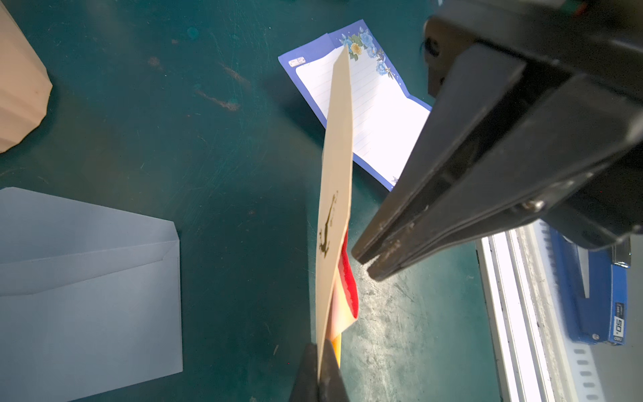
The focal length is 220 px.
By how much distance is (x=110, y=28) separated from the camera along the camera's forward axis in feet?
0.88

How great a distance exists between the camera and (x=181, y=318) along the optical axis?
0.20 m

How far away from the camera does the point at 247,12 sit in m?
0.32

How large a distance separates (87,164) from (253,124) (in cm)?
16.6

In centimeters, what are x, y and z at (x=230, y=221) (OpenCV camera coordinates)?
(-8.9, 0.6, 23.2)

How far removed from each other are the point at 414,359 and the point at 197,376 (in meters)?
0.21

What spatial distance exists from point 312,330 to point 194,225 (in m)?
0.15

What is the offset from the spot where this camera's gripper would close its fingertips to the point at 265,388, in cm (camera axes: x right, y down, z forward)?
(-4.5, 9.1, 10.2)

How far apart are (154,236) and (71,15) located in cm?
27.9

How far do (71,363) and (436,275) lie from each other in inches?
13.62

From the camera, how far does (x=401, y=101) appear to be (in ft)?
1.06

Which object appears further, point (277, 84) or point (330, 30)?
point (330, 30)

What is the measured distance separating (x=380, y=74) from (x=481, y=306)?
31.1cm

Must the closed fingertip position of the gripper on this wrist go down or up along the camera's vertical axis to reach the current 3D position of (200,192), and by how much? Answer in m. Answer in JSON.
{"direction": "up", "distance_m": 0.073}

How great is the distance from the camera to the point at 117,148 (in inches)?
9.06

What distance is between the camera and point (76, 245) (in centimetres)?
19.5

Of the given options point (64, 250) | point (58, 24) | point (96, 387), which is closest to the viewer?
point (96, 387)

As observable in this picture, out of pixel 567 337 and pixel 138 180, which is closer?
pixel 138 180

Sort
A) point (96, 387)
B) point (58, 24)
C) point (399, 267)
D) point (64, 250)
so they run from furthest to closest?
point (58, 24) → point (64, 250) → point (96, 387) → point (399, 267)

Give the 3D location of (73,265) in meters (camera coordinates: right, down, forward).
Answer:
(-0.208, 0.039, 0.191)

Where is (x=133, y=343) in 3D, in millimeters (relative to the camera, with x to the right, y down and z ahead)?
(-151, 98, 184)

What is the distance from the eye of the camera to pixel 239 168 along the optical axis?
0.25 metres

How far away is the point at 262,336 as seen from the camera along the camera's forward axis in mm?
208

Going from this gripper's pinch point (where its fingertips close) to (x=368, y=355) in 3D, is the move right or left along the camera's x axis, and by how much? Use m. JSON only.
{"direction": "right", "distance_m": 0.050}

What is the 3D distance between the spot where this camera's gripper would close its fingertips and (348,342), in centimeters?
14.6

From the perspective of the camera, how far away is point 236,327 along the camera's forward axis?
0.676ft

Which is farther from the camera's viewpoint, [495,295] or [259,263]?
[495,295]
